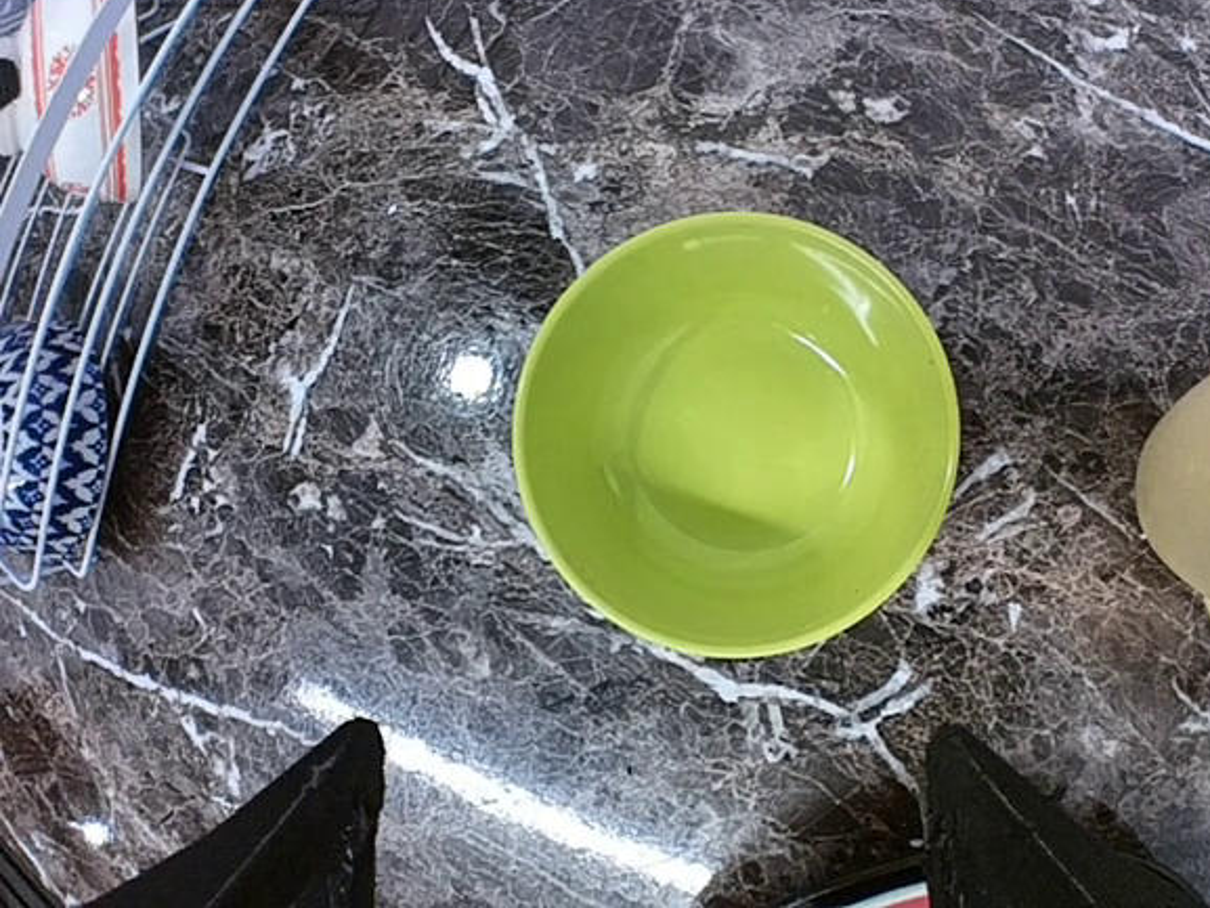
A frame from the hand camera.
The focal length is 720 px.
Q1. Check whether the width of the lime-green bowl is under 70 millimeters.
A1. No

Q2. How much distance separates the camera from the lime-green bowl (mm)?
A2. The camera is 214 millimeters from the lime-green bowl.

